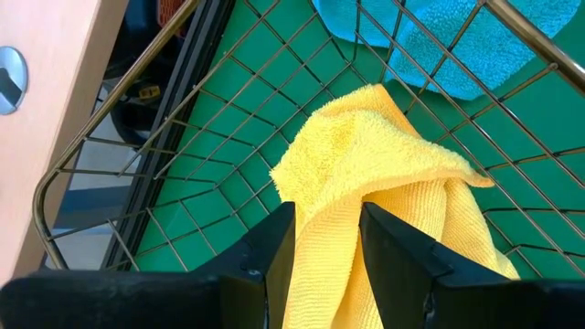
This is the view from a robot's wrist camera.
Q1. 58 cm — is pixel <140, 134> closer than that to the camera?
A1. Nope

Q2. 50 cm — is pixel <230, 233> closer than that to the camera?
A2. Yep

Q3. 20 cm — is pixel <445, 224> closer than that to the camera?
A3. Yep

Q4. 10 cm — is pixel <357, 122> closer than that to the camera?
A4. Nope

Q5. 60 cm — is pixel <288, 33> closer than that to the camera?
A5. Yep

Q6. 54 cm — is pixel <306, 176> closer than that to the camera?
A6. Yep

